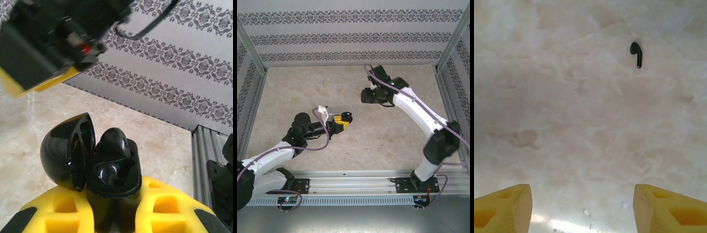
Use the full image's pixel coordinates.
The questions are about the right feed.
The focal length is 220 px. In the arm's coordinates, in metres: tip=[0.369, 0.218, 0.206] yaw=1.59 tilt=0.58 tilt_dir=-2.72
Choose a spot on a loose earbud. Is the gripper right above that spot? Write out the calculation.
Loose earbud: pixel (635, 48)
Where the gripper would land: (619, 150)
Gap right in the image ≈ 0.023 m
Gap up in the image ≈ 0.128 m
Image right, in the arm's axes = (cos(yaw), sin(yaw)) = (cos(1.59), sin(1.59)) = (-0.019, 1.000)
Image up, in the arm's axes = (-sin(yaw), cos(yaw)) = (-1.000, -0.019)
Move = gap right × image right + gap up × image up = 0.023 × (-0.019, 1.000) + 0.128 × (-1.000, -0.019) = (-0.128, 0.021) m
Goal = tip + move = (0.369, 0.218) + (-0.128, 0.021) = (0.241, 0.239) m
Length of the move = √((-0.128)² + 0.021²) = 0.130 m
Lined up (within 0.02 m)? 0.130 ≥ 0.02, so no
